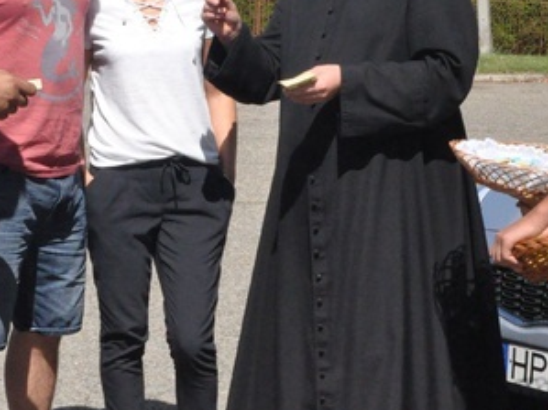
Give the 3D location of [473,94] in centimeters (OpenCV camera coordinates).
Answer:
(250, -140, 2106)

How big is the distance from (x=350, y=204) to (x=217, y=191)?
61 centimetres

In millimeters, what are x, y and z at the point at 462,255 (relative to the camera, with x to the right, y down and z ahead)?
(543, 144, 4868)

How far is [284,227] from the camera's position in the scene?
4.98m

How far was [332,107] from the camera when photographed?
486cm

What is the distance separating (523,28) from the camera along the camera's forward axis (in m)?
29.0

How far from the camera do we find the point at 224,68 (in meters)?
4.89

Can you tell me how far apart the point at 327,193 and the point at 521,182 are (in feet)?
2.52

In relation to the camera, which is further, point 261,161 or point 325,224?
point 261,161

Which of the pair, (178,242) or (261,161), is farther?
(261,161)

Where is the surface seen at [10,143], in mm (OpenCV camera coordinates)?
(-767, -178, 4781)

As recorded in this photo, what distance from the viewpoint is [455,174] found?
4.87 meters

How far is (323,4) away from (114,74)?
0.71m

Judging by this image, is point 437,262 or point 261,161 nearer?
point 437,262

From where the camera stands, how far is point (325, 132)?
4878mm

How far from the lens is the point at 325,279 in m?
4.88

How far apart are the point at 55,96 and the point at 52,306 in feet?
2.14

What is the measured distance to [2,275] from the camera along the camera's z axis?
4769 millimetres

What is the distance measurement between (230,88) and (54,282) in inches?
31.4

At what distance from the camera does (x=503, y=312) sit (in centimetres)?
534

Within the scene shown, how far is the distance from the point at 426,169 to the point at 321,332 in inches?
22.2
